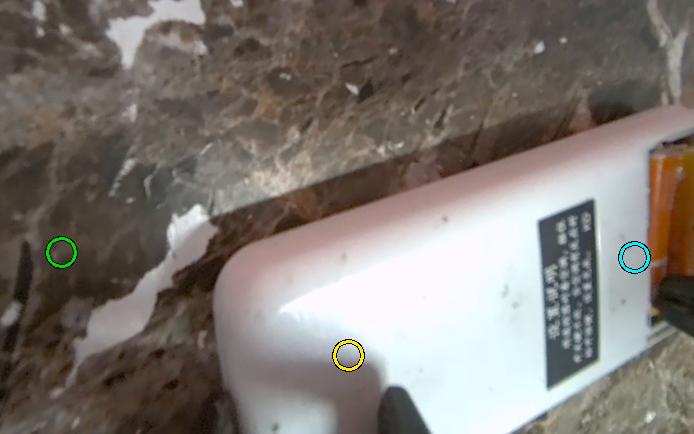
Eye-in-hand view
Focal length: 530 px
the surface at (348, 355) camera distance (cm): 9.8
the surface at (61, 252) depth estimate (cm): 8.6
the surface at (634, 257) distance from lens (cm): 13.2
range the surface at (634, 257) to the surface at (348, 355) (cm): 7.5
